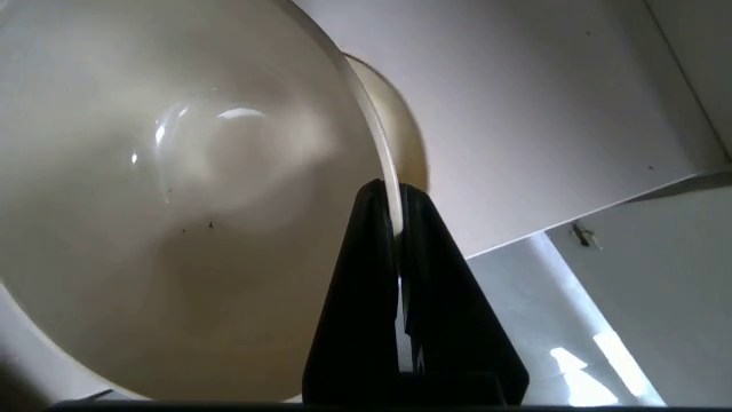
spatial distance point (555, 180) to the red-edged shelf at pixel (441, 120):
Not in this picture.
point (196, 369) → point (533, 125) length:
19.7 cm.
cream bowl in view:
Yes.
